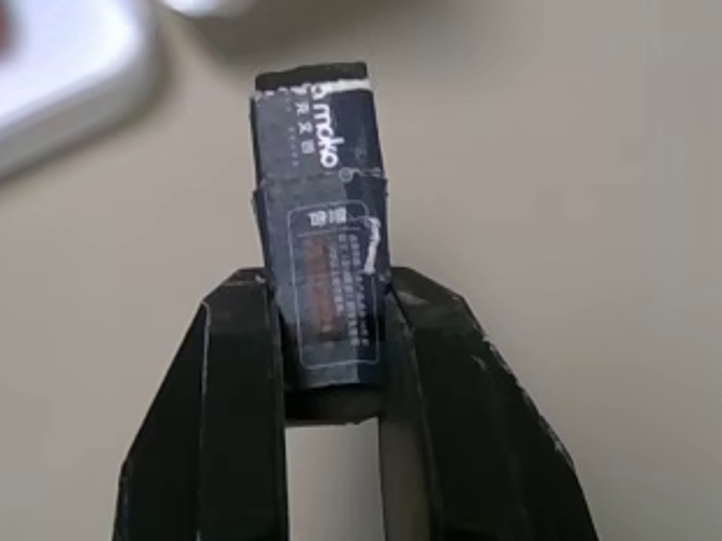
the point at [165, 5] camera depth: 20.7 cm.
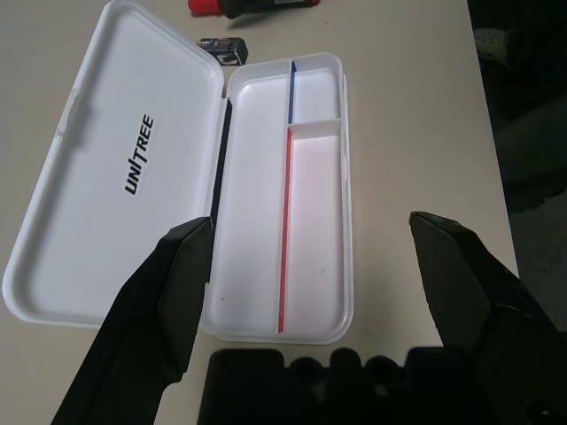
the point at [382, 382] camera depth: 6.1 cm.
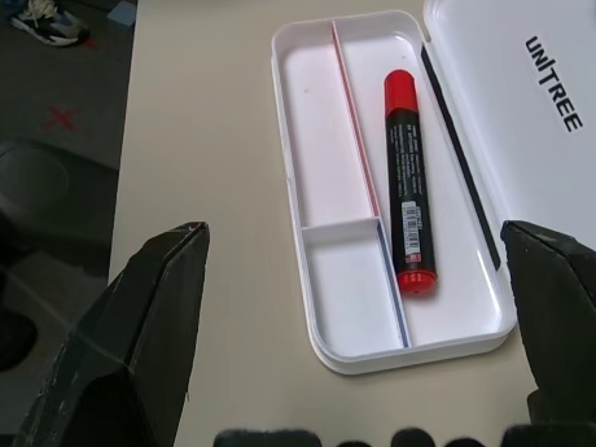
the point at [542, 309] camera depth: 10.0 cm.
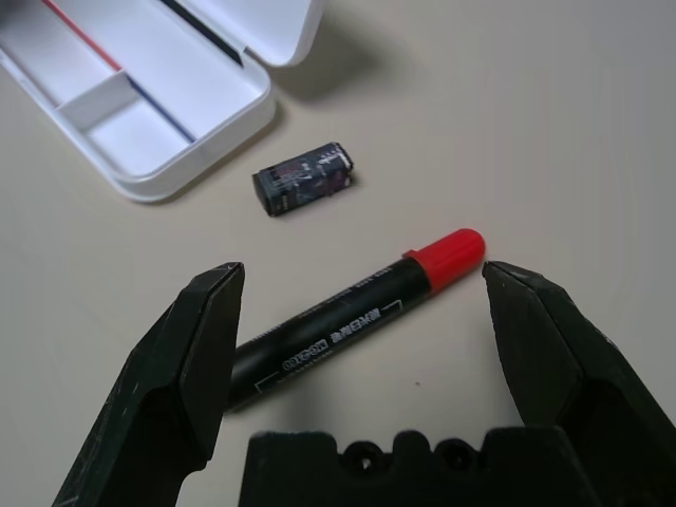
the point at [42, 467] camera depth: 13.8 cm.
